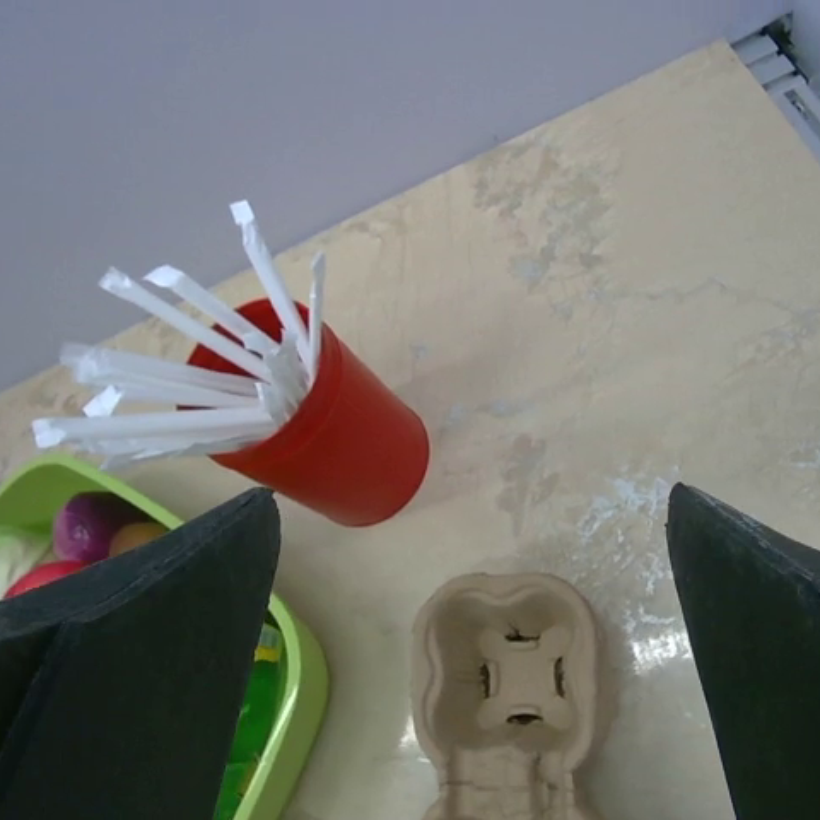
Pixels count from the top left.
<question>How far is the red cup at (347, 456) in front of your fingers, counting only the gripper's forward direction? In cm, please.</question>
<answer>17.0 cm.</answer>
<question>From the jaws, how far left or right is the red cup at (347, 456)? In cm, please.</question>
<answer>Left 8.0 cm.</answer>
